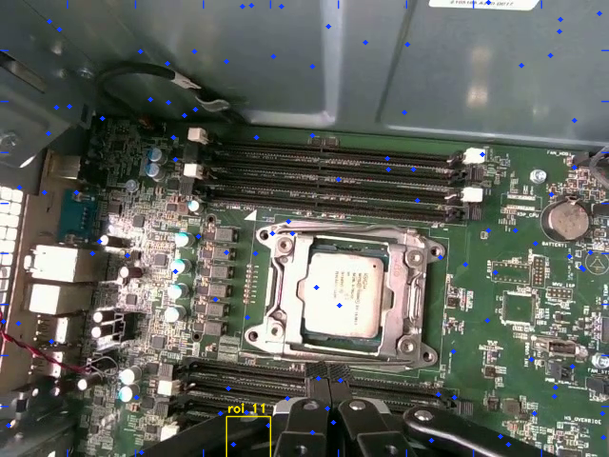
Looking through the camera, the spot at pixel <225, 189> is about 21.6 cm away.
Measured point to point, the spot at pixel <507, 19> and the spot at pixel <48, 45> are 17.1 cm apart.
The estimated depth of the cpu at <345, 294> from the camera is 19.8 cm.
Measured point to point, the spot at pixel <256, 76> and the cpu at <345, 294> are 11.6 cm apart.
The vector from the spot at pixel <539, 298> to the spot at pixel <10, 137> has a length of 26.2 cm.
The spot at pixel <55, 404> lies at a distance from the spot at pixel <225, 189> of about 15.3 cm.
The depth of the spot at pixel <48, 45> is 15.1 cm.
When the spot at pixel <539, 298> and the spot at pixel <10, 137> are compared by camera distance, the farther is the spot at pixel <539, 298>.
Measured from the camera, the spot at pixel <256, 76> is 17.3 cm away.
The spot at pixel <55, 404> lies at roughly 20.8 cm from the camera.
